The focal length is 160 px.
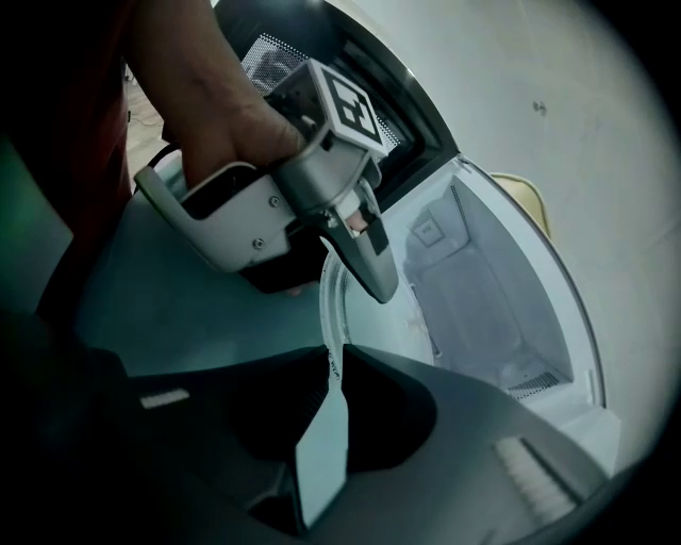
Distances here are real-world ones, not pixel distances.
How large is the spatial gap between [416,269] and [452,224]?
0.17 metres

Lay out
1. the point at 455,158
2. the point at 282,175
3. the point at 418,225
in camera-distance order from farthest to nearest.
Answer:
the point at 418,225
the point at 455,158
the point at 282,175

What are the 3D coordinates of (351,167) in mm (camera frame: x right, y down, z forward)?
(9, -67, 97)

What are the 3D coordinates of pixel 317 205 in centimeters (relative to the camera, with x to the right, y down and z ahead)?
(-1.2, -3.7, 9.2)

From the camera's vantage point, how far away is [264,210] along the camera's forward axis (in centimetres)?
8.9

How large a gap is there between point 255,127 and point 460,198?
0.29 m

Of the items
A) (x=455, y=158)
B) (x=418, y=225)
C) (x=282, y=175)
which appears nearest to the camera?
(x=282, y=175)

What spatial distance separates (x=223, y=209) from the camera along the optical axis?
7.4 centimetres

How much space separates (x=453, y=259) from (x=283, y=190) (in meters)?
0.45

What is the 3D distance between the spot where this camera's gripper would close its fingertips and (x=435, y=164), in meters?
0.26

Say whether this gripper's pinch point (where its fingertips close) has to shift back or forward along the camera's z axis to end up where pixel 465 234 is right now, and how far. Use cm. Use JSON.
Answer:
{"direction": "forward", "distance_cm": 21.1}

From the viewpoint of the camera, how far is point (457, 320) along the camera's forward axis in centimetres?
34.7

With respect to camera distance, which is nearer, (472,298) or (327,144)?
(327,144)

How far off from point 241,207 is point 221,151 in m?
0.04

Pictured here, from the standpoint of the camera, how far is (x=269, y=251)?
0.10m

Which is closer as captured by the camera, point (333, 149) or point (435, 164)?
point (333, 149)

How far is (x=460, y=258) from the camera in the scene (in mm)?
367

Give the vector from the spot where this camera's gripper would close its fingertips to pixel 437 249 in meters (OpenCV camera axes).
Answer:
(0.265, -0.099, 0.269)

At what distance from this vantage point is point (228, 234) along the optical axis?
7.9 centimetres

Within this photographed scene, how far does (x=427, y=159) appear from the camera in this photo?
0.587 feet

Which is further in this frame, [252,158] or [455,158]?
[455,158]

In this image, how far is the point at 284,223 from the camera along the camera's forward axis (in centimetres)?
9.7

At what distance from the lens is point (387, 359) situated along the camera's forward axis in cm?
6.2

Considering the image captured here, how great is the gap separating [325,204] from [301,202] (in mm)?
15

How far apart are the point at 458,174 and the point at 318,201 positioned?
0.725 feet

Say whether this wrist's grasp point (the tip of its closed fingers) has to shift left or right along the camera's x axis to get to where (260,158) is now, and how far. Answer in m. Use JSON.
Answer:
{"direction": "left", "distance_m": 0.042}

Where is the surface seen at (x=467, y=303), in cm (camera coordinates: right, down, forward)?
(32.8, 9.2, 33.7)
